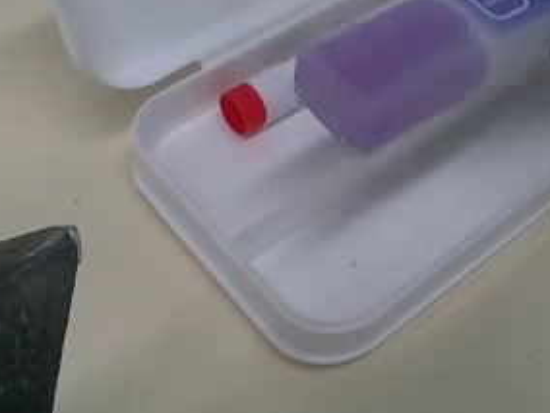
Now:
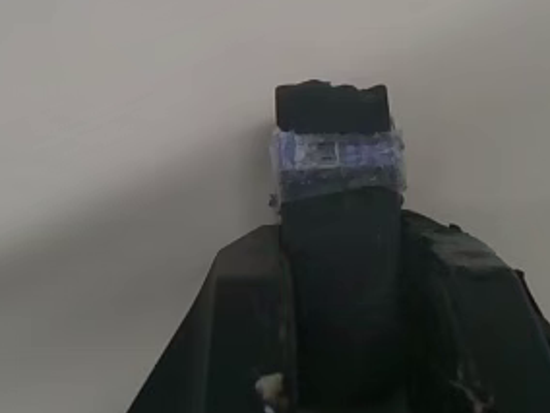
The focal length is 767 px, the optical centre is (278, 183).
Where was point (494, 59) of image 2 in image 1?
out of view
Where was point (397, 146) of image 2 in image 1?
out of view
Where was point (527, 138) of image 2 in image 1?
out of view
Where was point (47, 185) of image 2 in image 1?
out of view
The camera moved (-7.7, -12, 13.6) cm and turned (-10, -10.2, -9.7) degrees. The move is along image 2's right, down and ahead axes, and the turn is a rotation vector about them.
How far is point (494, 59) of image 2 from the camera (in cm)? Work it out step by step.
In image 1: out of view, so can't triangulate
Estimated depth ≈ 12.1 cm
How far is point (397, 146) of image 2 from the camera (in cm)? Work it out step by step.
In image 1: out of view, so can't triangulate
Estimated depth ≈ 9.6 cm
